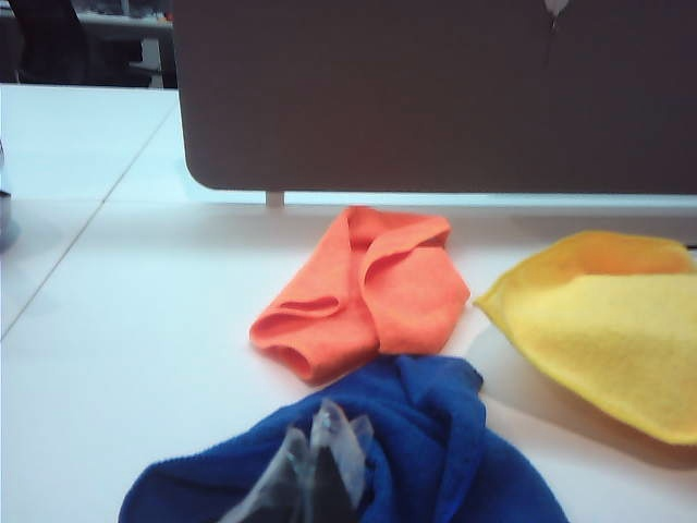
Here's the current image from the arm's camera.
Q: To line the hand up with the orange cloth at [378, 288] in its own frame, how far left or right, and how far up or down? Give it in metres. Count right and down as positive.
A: 0.024, 0.142
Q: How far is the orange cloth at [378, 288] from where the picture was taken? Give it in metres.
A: 0.418
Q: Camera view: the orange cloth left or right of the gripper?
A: right
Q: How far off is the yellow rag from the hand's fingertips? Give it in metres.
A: 0.304
